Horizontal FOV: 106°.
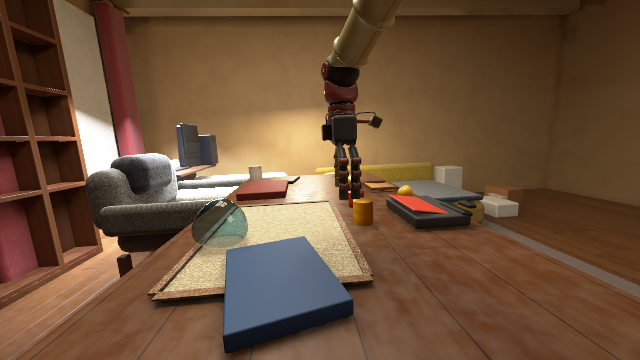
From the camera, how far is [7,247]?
5.981ft

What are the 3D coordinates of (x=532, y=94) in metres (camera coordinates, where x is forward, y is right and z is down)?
(4.091, 3.566, -1.435)

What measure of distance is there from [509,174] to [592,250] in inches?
99.05

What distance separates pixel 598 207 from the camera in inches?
126.12

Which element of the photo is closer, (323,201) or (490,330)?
(490,330)

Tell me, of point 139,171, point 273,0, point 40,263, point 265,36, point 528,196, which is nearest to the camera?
point 139,171

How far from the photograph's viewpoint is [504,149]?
13.803 ft

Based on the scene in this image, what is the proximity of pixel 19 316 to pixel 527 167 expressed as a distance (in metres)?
6.315

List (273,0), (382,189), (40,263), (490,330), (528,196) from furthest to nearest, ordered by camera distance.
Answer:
(528,196), (273,0), (40,263), (382,189), (490,330)

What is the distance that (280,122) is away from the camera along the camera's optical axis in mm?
3817

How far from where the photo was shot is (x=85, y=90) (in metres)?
2.702

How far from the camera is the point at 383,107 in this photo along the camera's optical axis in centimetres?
391.6

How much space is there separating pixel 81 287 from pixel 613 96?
638.6 centimetres

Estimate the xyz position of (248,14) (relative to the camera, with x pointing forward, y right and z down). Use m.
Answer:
(3.488, -1.023, -2.368)

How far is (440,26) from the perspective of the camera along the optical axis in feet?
12.431

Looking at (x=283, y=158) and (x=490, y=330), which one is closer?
(x=490, y=330)

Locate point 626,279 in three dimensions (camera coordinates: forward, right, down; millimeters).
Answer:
(1676, 2107, 684)

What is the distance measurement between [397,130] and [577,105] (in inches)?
109.64

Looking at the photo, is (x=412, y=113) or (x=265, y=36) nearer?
(x=265, y=36)

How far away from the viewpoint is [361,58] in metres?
0.473

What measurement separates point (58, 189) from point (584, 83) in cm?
663.0

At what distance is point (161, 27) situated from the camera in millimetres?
3468

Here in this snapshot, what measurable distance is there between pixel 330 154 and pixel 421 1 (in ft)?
8.356
